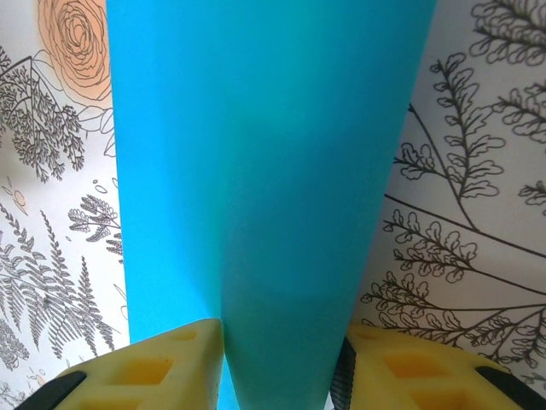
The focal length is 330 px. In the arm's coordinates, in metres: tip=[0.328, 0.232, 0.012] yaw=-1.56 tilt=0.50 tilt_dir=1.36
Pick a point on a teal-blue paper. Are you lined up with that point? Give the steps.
Teal-blue paper: pixel (260, 110)
Spot straight below the gripper: (279, 331)
Error right in the picture ≈ -0.001 m
Error up in the picture ≈ 0.060 m
Picture right, in the arm's axes = (cos(yaw), sin(yaw)) = (cos(-1.56), sin(-1.56)) = (0.011, -1.000)
Picture up, in the arm's axes = (-sin(yaw), cos(yaw)) = (1.000, 0.011)
Move = error right × picture right + error up × picture up = -0.001 × (0.011, -1.000) + 0.060 × (1.000, 0.011) = (0.060, 0.002) m
New position = tip + move = (0.328, 0.232) + (0.060, 0.002) = (0.388, 0.234) m
Distance to move = √(0.060² + 0.002²) = 0.060 m
Lined up (within 0.02 m)? 0.060 ≥ 0.02, so no
